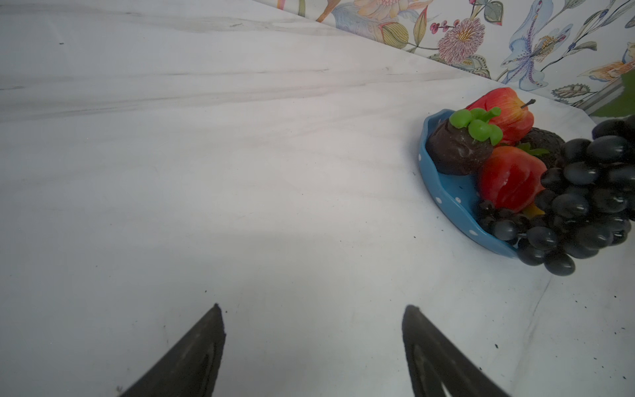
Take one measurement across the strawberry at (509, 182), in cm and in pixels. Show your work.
Actual size ~ 6.0 cm
Edges: (495, 206), (528, 153)
Size in the image = sqrt((528 - 495)**2 + (206 - 153)**2) = 62 px
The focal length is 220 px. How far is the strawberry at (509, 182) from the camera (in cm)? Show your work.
Depth = focal length * actual size / size in the image = 220 * 6.0 / 62 = 21.3 cm
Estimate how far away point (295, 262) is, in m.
0.169
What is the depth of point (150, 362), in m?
0.120
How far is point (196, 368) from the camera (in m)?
0.074
